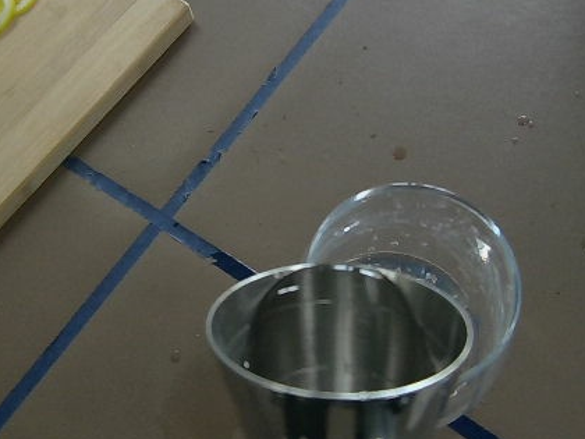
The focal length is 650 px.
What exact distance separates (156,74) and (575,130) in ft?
0.95

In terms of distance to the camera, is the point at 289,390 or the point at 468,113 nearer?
the point at 289,390

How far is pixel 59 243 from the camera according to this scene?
0.41 m

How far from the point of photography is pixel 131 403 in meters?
0.38

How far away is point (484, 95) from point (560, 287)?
0.14 metres

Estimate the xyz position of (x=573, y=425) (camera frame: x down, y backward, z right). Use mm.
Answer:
(112, -358, 152)

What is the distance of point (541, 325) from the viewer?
1.249 feet

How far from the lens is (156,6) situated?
465 millimetres

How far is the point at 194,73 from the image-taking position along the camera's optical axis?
1.510ft

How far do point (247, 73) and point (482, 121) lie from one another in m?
0.17

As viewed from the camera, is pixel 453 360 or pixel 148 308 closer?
pixel 453 360

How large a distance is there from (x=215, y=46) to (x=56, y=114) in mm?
122

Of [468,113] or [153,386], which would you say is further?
[468,113]

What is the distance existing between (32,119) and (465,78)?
0.975 ft

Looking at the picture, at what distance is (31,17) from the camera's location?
0.47m

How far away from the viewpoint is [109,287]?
402 millimetres

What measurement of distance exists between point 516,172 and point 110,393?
0.932ft

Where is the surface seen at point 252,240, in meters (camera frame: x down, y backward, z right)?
(0.013, -0.409, -0.025)

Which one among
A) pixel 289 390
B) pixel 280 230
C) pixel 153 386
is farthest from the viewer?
pixel 280 230

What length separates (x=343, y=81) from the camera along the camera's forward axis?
45.1 cm

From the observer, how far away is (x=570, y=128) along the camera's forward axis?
1.402 ft

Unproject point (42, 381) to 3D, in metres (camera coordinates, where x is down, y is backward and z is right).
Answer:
(0.095, -0.382, -0.147)

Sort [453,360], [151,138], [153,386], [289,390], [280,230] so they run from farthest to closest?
1. [151,138]
2. [280,230]
3. [153,386]
4. [453,360]
5. [289,390]
